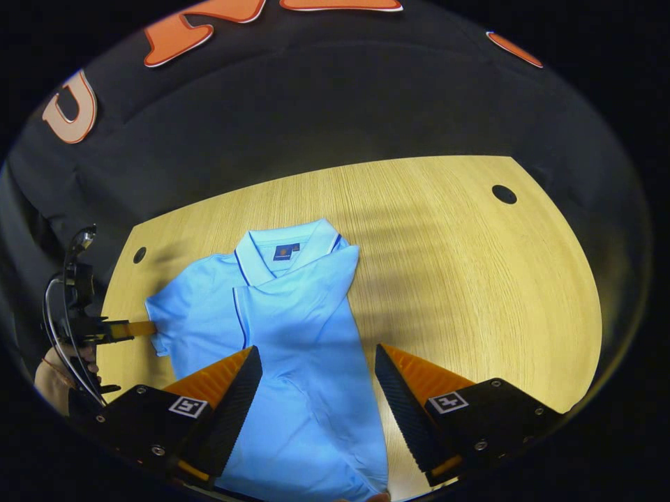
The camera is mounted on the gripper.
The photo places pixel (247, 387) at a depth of 4 in.
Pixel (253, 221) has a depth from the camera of 16 in.
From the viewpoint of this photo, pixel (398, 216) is 13 in away.
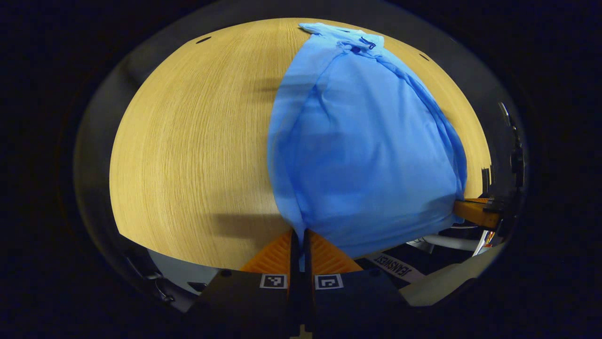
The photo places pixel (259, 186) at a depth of 6 in.
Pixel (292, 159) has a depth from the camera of 6 in.
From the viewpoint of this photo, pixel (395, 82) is 7 in away.
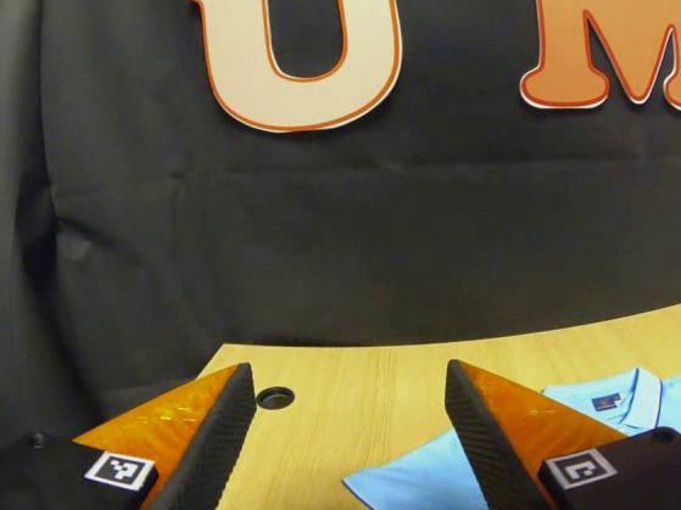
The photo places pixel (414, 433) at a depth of 16 in.
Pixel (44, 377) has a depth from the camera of 19 in.
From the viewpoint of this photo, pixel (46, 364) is 19 in away.
